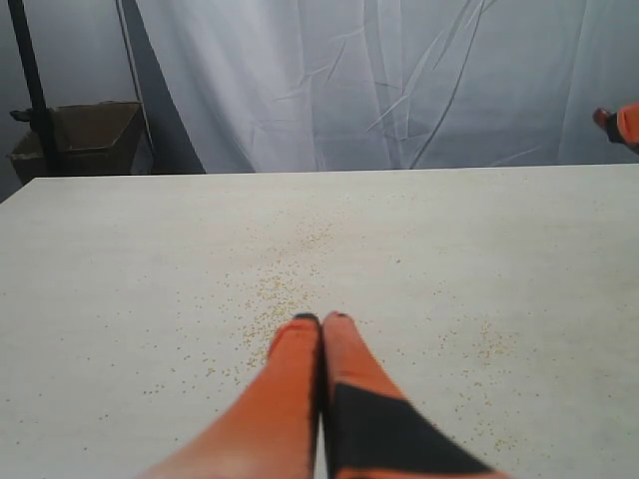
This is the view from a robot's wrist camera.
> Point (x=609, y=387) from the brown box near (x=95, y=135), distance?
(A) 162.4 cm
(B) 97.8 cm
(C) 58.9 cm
(B) 97.8 cm
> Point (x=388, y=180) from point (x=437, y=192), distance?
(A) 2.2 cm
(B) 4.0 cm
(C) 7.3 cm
(C) 7.3 cm
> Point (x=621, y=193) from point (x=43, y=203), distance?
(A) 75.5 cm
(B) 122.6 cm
(A) 75.5 cm
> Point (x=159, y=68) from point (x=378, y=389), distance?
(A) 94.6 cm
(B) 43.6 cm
(A) 94.6 cm
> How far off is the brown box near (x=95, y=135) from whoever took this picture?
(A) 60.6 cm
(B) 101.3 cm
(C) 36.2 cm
(B) 101.3 cm
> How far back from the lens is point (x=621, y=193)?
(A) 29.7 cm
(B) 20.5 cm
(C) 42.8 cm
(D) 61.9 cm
(D) 61.9 cm
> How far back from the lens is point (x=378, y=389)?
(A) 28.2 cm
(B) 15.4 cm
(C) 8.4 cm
(C) 8.4 cm
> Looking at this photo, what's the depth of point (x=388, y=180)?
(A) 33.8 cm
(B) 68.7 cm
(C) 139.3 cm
(B) 68.7 cm
